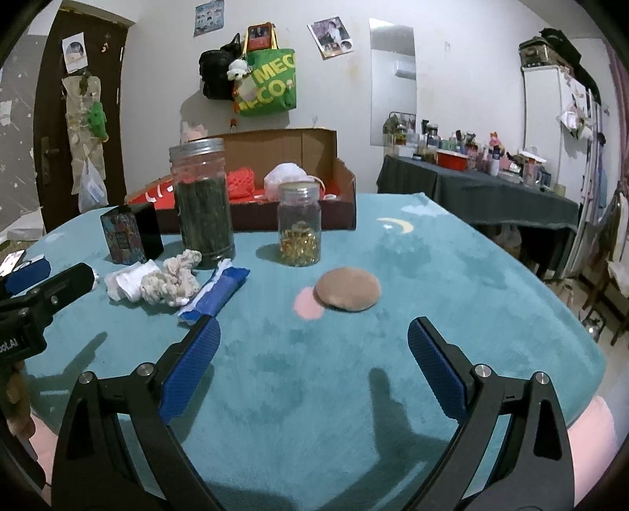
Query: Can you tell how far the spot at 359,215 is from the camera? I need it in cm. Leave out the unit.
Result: 38.7
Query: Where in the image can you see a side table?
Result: 491,193
